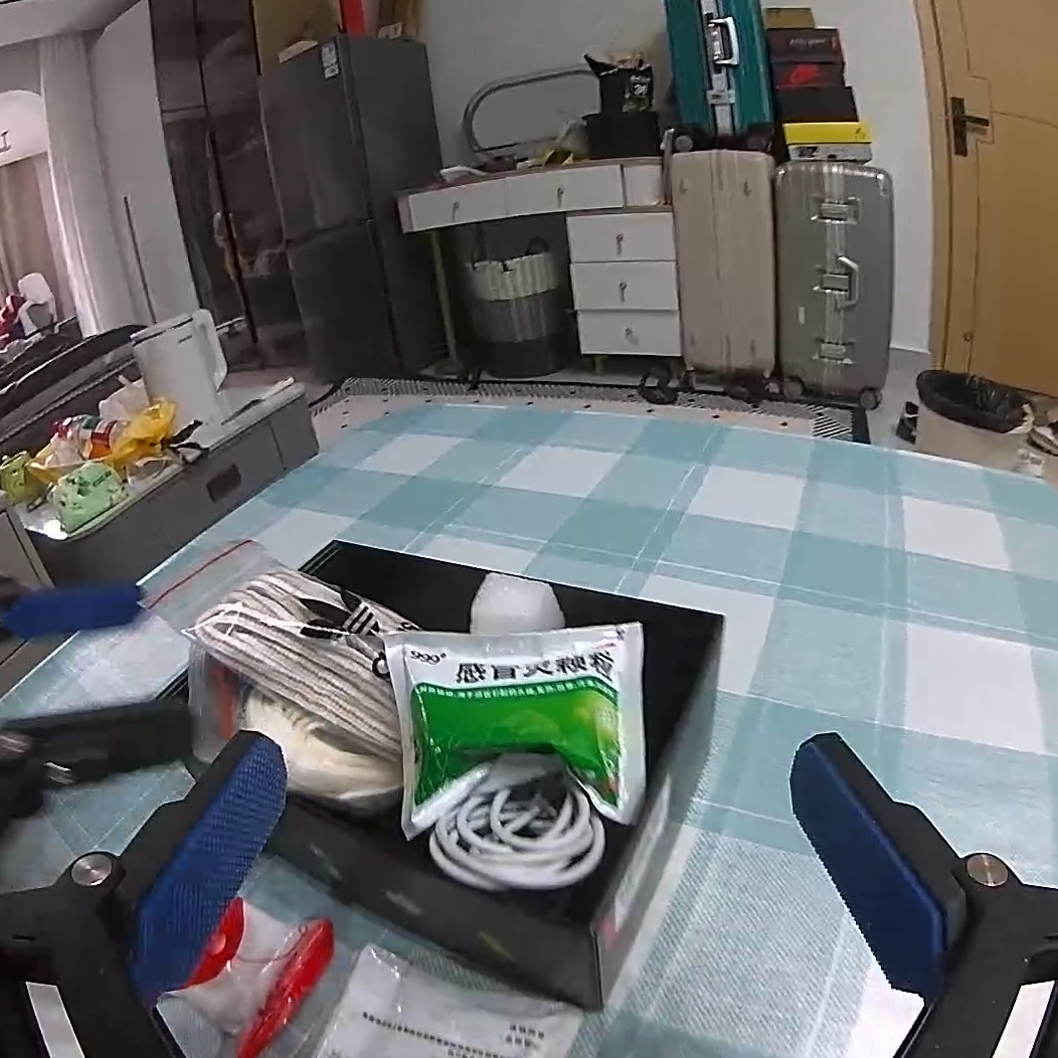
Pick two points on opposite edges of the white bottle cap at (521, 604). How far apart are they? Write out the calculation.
Physical span ≈ 2.9 cm
Edge pixels: (472, 604), (558, 604)
Span in pixels = 558 - 472 = 86 px
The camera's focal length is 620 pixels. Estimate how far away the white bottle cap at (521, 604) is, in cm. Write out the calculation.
Depth = focal length × physical span / span in pixels = 620 × 2.9 / 86 = 20.9 cm
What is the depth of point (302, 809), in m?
0.16
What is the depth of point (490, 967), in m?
0.17
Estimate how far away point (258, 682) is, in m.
0.20
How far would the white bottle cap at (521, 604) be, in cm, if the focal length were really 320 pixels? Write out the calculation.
Depth = focal length × physical span / span in pixels = 320 × 2.9 / 86 = 10.8 cm
